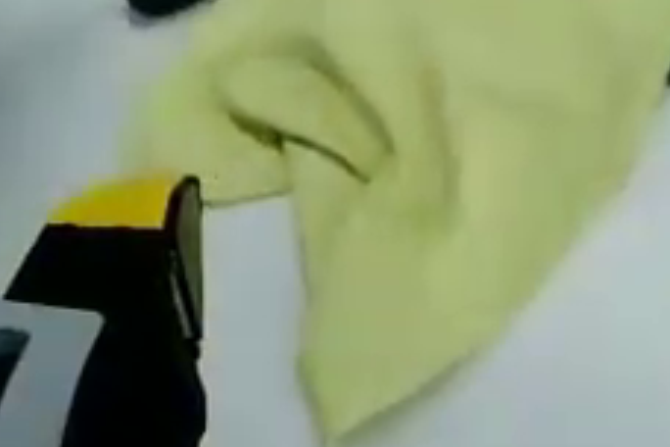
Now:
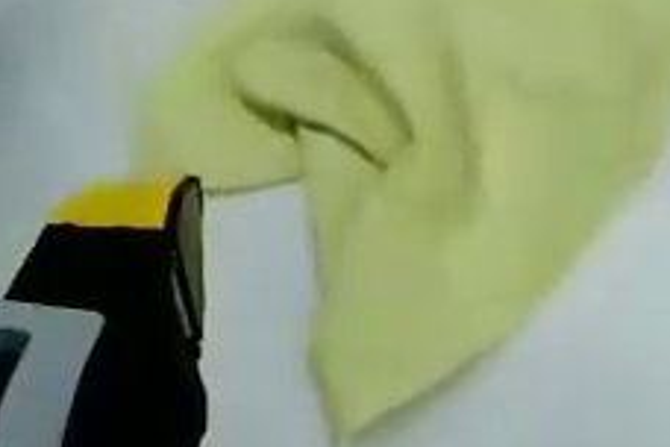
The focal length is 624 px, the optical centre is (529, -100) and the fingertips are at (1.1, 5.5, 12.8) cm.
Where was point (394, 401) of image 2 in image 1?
[380, 406]
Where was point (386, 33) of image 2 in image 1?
[367, 50]
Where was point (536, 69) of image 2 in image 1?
[514, 84]
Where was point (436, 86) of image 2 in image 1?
[416, 102]
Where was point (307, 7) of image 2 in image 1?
[290, 25]
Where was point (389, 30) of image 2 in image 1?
[370, 47]
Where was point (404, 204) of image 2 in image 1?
[386, 216]
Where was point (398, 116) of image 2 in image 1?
[379, 130]
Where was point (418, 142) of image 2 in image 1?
[399, 156]
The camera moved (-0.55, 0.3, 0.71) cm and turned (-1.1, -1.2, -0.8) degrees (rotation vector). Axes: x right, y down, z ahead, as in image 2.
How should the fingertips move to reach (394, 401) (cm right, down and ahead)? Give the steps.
In image 1: (380, 406)
Lens distortion: too large to triangulate
Depth ~ 14.7 cm
Right of the camera ~ -4.3 cm
Down from the camera ~ 15.9 cm
From the fingertips = (right, down, depth) - fingertips = (-4.3, 15.9, 14.7) - (1.1, 5.5, 12.8) = (-5.4, 10.4, 1.9) cm
Between the fingers? no
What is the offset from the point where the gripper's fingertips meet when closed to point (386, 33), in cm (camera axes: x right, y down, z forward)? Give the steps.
In image 1: (367, 50)
Lens distortion: small
With the camera's turn undone = (367, 50) rotated by (1.1, 1.2, 0.8) degrees = (380, 34)
Parallax in x = 380 - 386 = -6 px, too small to triangulate
Depth ~ 31.1 cm
Right of the camera ~ -7.4 cm
Down from the camera ~ 6.9 cm
From the fingertips = (right, down, depth) - fingertips = (-7.4, 6.9, 31.1) - (1.1, 5.5, 12.8) = (-8.5, 1.4, 18.3) cm
Between the fingers? no
